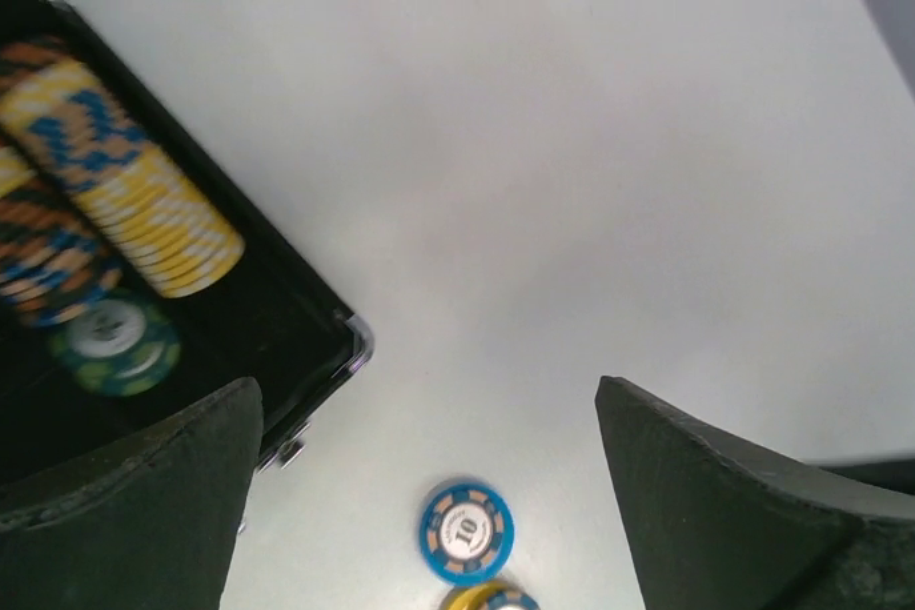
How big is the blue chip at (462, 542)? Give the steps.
True size ≈ 4.9 cm
Endpoints: (444, 579), (490, 487)
Apparent size = √((490 - 444)² + (579 - 487)²) = 103 px
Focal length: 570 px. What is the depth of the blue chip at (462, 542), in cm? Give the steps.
Depth = focal length · true size / apparent size = 570 · 4.9 / 103 = 27.1 cm
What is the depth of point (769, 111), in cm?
38.6
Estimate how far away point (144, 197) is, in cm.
22.2
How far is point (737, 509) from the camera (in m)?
0.082
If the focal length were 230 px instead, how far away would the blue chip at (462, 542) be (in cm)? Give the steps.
Depth = focal length · true size / apparent size = 230 · 4.9 / 103 = 10.9 cm
